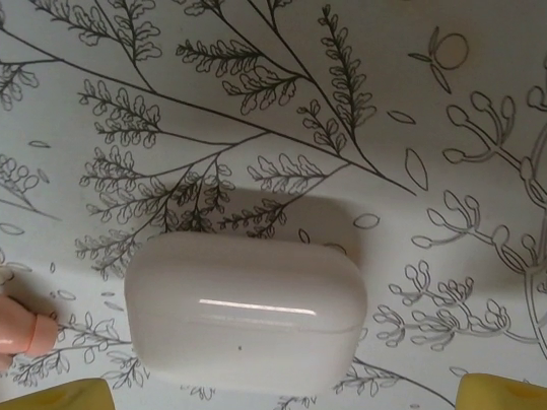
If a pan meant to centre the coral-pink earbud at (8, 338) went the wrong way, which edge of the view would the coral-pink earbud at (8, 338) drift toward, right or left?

left

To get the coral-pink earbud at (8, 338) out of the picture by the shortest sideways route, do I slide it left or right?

left

